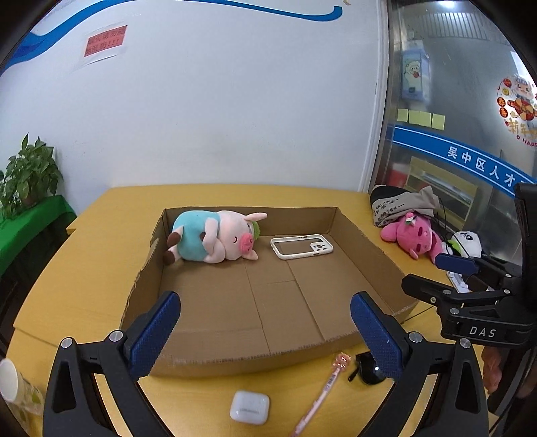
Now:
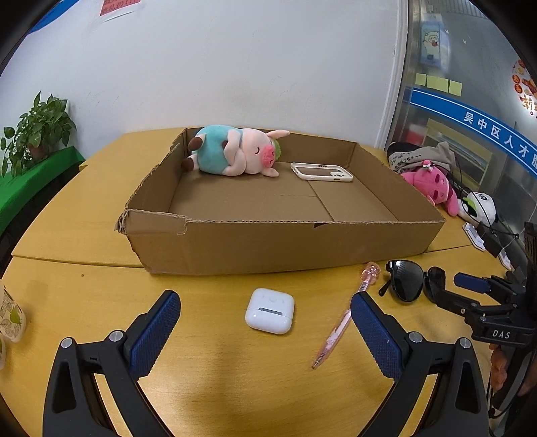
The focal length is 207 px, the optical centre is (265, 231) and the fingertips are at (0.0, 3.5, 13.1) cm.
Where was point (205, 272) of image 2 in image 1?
[193, 375]
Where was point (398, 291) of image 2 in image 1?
[365, 378]
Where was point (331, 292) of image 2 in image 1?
[302, 385]
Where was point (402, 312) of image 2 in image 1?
[369, 393]
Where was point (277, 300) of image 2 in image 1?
[254, 401]
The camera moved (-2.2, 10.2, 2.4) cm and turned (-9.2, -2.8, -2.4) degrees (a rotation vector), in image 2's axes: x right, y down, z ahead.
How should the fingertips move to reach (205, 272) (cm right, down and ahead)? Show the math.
In image 1: (193, 375)
Lens distortion: too large to triangulate
Depth ≈ 21.3 cm
Right of the camera ≈ -6.5 cm
Down from the camera ≈ 4.4 cm
From the fingertips = (right, down, depth) − fingertips = (-6.5, 4.4, 21.3) − (0.0, 3.5, 13.1) = (-6.5, 0.9, 8.2) cm
Between the fingers? no
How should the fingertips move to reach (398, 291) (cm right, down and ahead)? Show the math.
In image 1: (365, 378)
Lens distortion: too large to triangulate
Depth ≈ 20.9 cm
Right of the camera ≈ 16.4 cm
Down from the camera ≈ 7.4 cm
From the fingertips = (right, down, depth) − fingertips = (16.4, 7.4, 20.9) − (0.0, 3.5, 13.1) = (16.4, 3.9, 7.8) cm
Between the fingers? no
